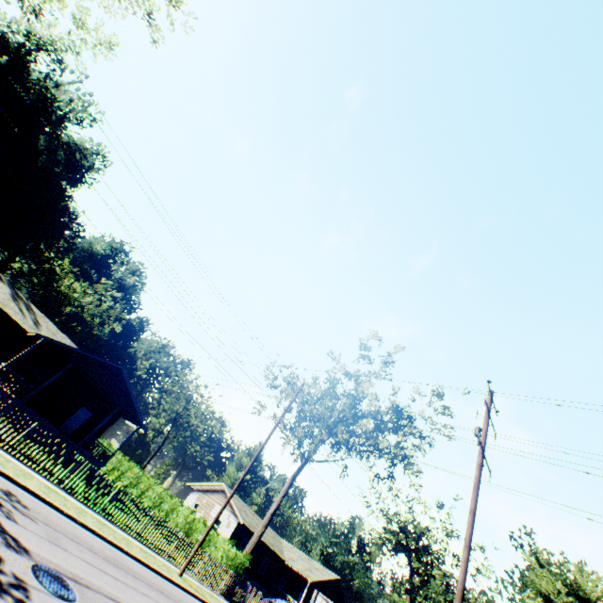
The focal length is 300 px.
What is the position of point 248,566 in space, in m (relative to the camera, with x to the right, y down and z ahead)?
(-6.15, 30.65, 34.84)

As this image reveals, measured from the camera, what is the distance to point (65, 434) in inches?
941

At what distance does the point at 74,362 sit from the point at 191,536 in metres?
15.4

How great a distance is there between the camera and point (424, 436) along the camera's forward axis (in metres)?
25.0

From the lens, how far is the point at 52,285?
51.5m

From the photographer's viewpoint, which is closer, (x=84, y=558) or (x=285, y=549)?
(x=84, y=558)

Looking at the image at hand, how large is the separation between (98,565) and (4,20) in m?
70.8

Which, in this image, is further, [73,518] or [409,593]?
[409,593]

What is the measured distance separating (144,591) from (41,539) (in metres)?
4.10

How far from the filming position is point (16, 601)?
4711 millimetres

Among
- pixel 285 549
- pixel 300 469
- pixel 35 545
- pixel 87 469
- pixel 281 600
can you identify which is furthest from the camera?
pixel 285 549

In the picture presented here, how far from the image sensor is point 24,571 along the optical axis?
18.4 feet

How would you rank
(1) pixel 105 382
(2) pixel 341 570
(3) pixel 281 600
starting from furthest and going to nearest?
(2) pixel 341 570 > (3) pixel 281 600 > (1) pixel 105 382

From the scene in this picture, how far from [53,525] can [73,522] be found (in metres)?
2.06

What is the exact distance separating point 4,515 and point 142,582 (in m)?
5.57

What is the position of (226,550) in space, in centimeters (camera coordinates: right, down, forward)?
(-502, 1670, 2020)

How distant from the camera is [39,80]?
42.3 meters

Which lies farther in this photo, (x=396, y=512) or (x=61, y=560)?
(x=396, y=512)

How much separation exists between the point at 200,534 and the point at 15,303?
77.4ft

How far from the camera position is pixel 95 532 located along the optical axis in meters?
11.0

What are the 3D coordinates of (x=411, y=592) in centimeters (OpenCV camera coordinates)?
(1539, 4076, 4228)

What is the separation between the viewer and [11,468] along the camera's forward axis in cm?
1016

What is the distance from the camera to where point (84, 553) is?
28.1 feet
